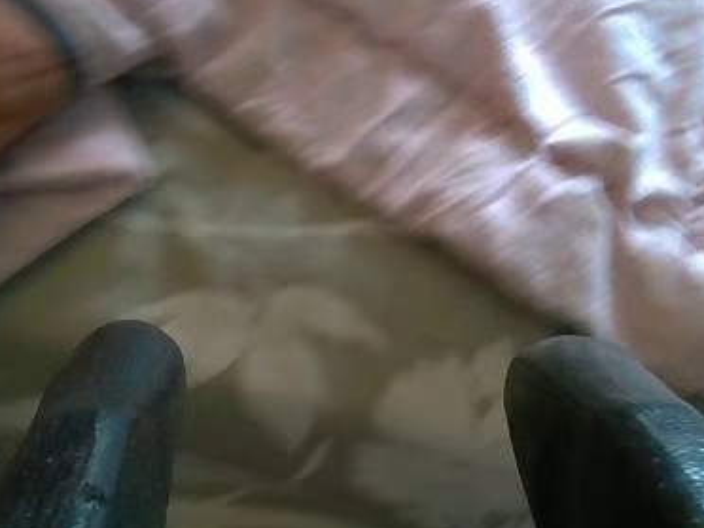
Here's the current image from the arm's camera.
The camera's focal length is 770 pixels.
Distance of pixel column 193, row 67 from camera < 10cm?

No.

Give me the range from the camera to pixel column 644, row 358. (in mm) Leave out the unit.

232

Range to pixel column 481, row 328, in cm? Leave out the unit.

24.6

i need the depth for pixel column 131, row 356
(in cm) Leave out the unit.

8.6

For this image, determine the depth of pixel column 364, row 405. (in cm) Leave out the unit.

25.0

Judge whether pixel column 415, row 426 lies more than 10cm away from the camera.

Yes.

